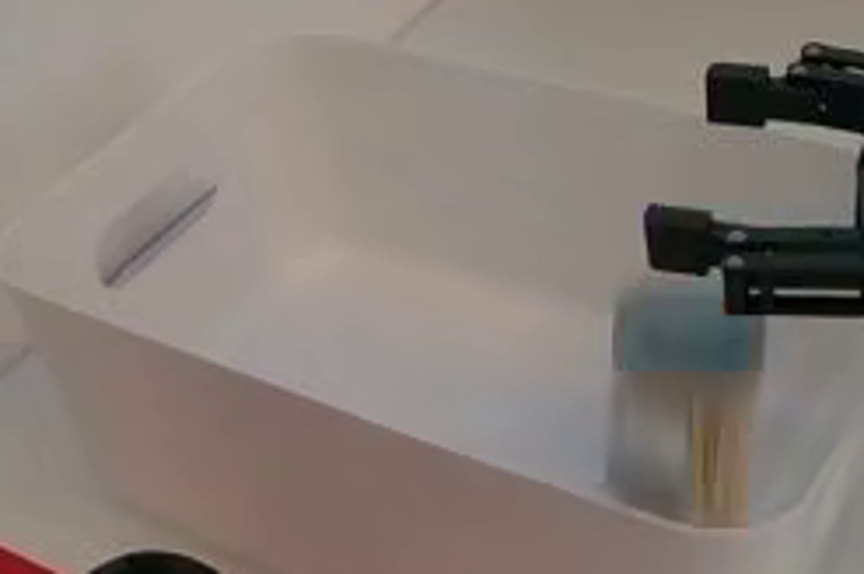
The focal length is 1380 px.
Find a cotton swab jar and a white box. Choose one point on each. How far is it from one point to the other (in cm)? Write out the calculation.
Cotton swab jar: pixel (687, 421), depth ≈ 44.5 cm
White box: pixel (288, 393), depth ≈ 42.1 cm
Offset in the image plane ≈ 12.8 cm
Depth offset = 44.5 - 42.1 = 2.4 cm
Straight-line distance = √(offset in the image plane² + depth offset²) = √(12.8² + 2.4²) = 13.0 cm
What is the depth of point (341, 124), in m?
0.61
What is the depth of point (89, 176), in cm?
54.5
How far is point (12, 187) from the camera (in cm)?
59.5
